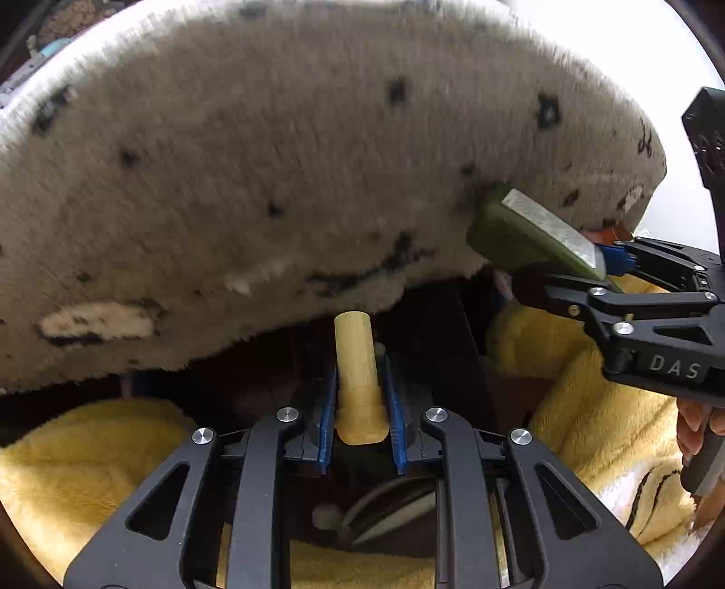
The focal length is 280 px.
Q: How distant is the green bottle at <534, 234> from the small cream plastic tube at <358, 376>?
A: 103 millimetres
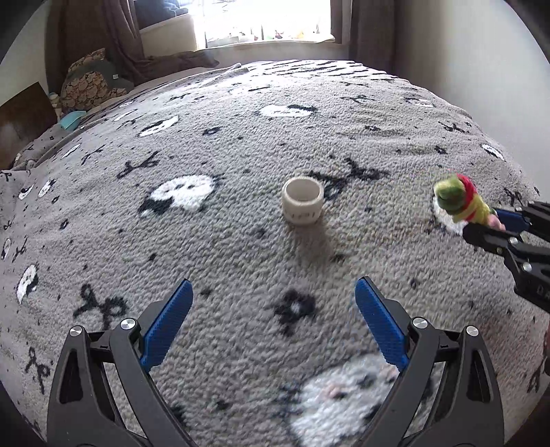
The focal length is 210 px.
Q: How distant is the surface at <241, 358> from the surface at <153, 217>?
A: 160 millimetres
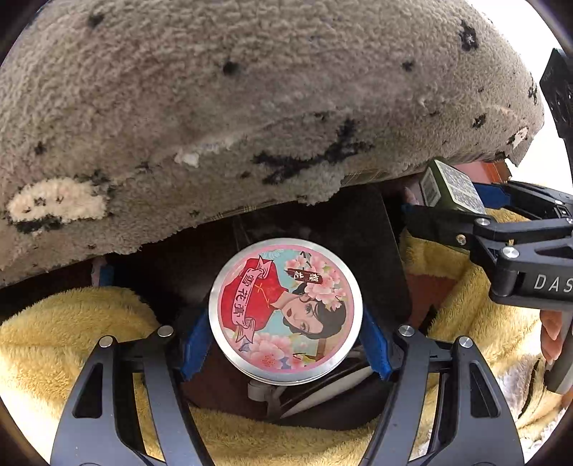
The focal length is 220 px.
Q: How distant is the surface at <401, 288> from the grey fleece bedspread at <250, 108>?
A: 258 millimetres
